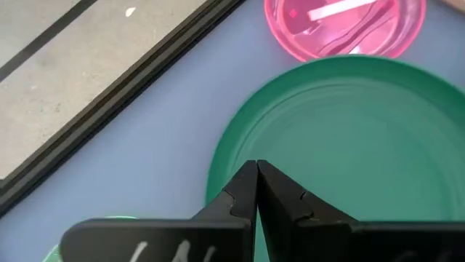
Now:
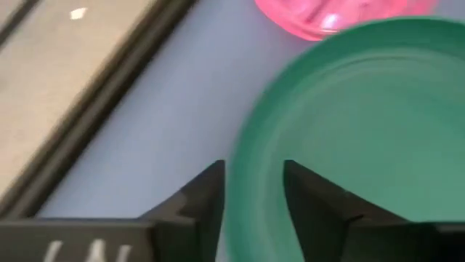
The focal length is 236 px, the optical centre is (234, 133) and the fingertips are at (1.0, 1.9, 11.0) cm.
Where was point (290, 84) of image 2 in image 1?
[272, 94]
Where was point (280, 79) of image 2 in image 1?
[265, 89]
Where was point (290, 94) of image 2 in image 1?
[272, 102]
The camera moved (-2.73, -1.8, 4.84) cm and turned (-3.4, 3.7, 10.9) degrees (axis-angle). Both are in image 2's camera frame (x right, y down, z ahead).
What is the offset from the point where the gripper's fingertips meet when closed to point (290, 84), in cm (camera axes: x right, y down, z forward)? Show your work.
Match in image 1: (272, 94)
Lens distortion: small
With the camera's turn undone = (272, 94) rotated by (3.4, -3.7, -10.9) degrees = (248, 75)
Shift in x = 248 - 290 = -42 px
Pixels from centre = 248 - 234 = 14 px
Depth = (focal length * move right - pixels from centre * move ahead) / shift = (236 * (-2.73) - 14 * 4.84) / (-42) = (-644.28 - 67.76) / (-42) = -712.04 / (-42) = 17.0 cm
Right of the camera = (x - centre x) * depth / focal length = (290 - 234) * 17.0 / 236 = 4.0 cm
Down from the camera = (y - centre y) * depth / focal length = (84 - 133) * 17.0 / 236 = -3.5 cm
From the fingertips = (right, down, depth) - fingertips = (4.0, -3.5, 17.0) - (1.0, 1.9, 11.0) = (3.0, -5.4, 6.0) cm
Would closing now pinch that exact spot? no
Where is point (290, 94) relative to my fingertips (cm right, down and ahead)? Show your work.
Match in image 1: (272, 102)
Lens distortion: small
With the camera's turn undone = (272, 102) rotated by (3.4, -3.7, -10.9) degrees = (249, 83)
Shift in x = 249 - 290 = -41 px
Pixels from centre = 249 - 234 = 15 px
Depth = (focal length * move right - pixels from centre * move ahead) / shift = (236 * (-2.73) - 15 * 4.84) / (-41) = (-644.28 - 72.6) / (-41) = -716.88 / (-41) = 17.5 cm
Right of the camera = (x - centre x) * depth / focal length = (290 - 234) * 17.5 / 236 = 4.2 cm
Down from the camera = (y - centre y) * depth / focal length = (94 - 133) * 17.5 / 236 = -2.9 cm
From the fingertips = (right, down, depth) - fingertips = (4.2, -2.9, 17.5) - (1.0, 1.9, 11.0) = (3.2, -4.8, 6.5) cm
Would closing now pinch that exact spot? no
